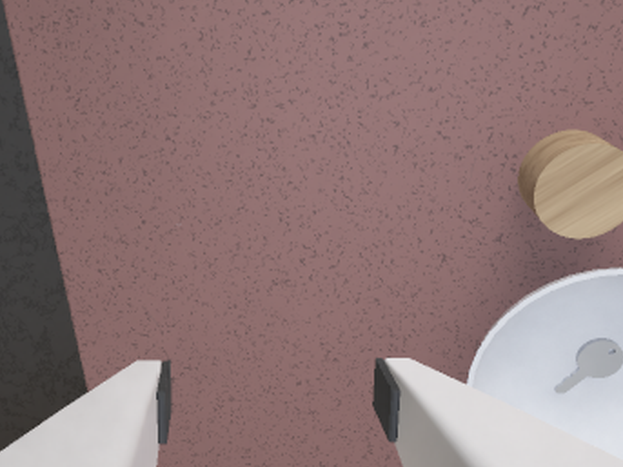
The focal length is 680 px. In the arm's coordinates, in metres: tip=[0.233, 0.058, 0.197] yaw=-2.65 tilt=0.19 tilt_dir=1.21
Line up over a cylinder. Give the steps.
Cylinder: at (578, 184)
Where the gripper would land: (304, 125)
Gap right in the image ≈ 0.135 m
Gap up in the image ≈ -0.020 m
Image right, in the arm's axes = (cos(yaw), sin(yaw)) = (cos(-2.65), sin(-2.65)) = (-0.882, -0.472)
Image up, in the arm's axes = (-sin(yaw), cos(yaw)) = (0.472, -0.882)
Move = gap right · image right + gap up · image up = 0.135 · (-0.882, -0.472) + (-0.020) · (0.472, -0.882) = (-0.129, -0.046) m
New position = tip + move = (0.233, 0.058) + (-0.129, -0.046) = (0.104, 0.012) m
Length of the move = √((-0.129)² + (-0.046)²) = 0.137 m
Lined up already (within 0.02 m)? 0.137 ≥ 0.02, so no
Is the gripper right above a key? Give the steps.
Key: at (594, 362)
Where the gripper would land: (304, 125)
Gap right in the image ≈ 0.172 m
Gap up in the image ≈ -0.132 m
Image right, in the arm's axes = (cos(yaw), sin(yaw)) = (cos(-2.65), sin(-2.65)) = (-0.882, -0.472)
Image up, in the arm's axes = (-sin(yaw), cos(yaw)) = (0.472, -0.882)
Move = gap right · image right + gap up · image up = 0.172 · (-0.882, -0.472) + (-0.132) · (0.472, -0.882) = (-0.214, 0.035) m
New position = tip + move = (0.233, 0.058) + (-0.214, 0.035) = (0.019, 0.093) m
Length of the move = √((-0.214)² + 0.035²) = 0.217 m
Lined up (within 0.02 m)? 0.217 ≥ 0.02, so no
